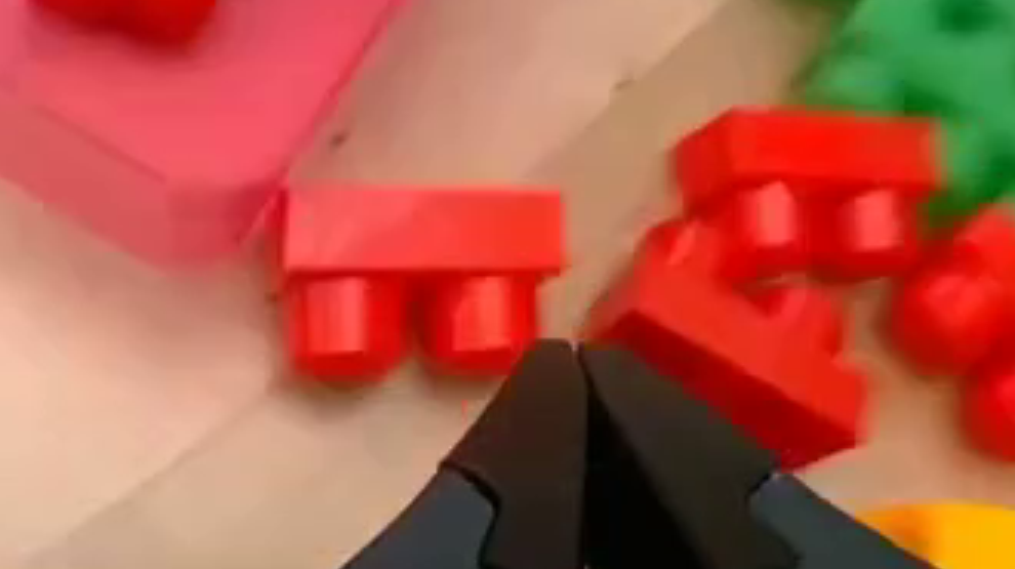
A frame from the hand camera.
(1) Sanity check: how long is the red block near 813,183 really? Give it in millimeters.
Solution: Best guess, 67 millimeters.
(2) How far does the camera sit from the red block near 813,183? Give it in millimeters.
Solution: Approximately 253 millimeters.
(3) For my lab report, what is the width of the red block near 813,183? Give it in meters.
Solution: Around 0.041 meters, I'd say.
